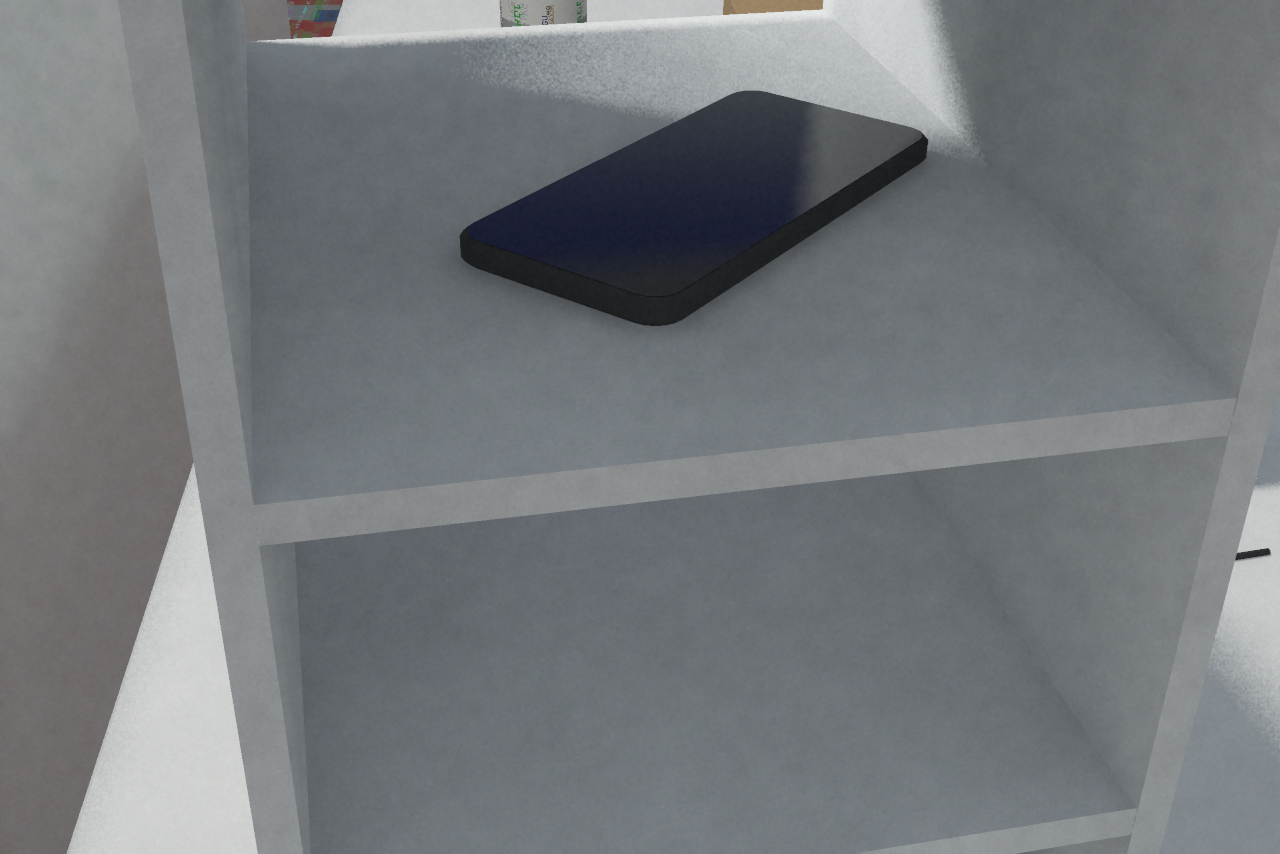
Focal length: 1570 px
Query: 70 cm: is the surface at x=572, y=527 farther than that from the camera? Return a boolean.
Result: False
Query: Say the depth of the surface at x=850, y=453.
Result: 36 cm
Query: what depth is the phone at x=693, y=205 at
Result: 45 cm
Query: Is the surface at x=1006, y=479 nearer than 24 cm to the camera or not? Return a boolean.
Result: False
